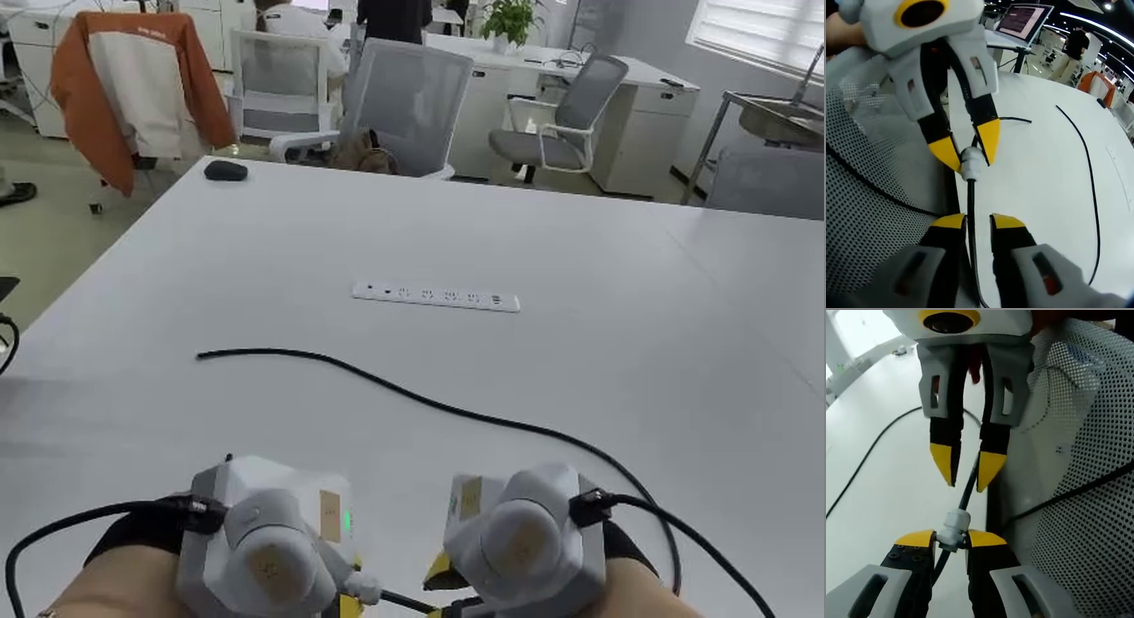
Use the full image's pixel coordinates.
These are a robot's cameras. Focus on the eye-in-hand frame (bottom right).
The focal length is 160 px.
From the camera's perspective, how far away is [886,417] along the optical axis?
40.7 centimetres

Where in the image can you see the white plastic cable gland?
(953, 525)

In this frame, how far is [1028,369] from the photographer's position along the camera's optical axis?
89 millimetres

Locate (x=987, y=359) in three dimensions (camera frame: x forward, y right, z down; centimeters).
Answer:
(9.6, 0.9, -7.4)

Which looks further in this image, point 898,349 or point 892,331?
point 892,331

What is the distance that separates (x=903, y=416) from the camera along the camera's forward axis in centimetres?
39.1

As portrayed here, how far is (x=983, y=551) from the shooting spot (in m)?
0.079

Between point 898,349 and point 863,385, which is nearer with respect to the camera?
point 863,385

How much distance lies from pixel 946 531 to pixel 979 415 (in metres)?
0.288

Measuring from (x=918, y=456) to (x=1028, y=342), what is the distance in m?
0.277

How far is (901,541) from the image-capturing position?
8.0 centimetres

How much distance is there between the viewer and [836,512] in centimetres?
23.5

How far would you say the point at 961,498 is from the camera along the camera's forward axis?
238 millimetres

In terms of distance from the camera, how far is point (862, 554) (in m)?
0.186

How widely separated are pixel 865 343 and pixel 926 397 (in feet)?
8.679

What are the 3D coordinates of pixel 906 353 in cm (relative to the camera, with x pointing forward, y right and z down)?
(97.5, -55.7, -92.2)

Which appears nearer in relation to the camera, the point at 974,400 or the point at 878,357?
the point at 974,400

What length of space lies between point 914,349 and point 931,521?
4.745 feet
